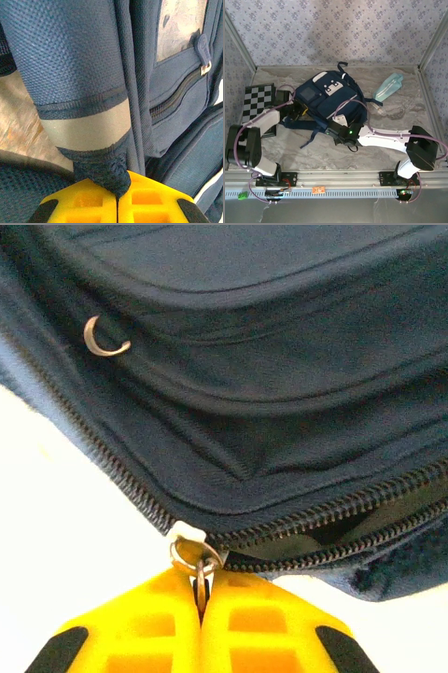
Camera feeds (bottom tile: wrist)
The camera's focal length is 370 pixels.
- Q: distance between the spot at <139, 589> and the spot at <57, 523> in centimeters? Roughly is fine.
- approx. 10 cm
- How distant is the spot at <160, 619> from the spot at <38, 521> in centimeters? Roughly is fine.
- approx. 12 cm
- Does the spot at <57, 523> or the spot at <160, 619> sit farther from the camera?
- the spot at <57, 523>
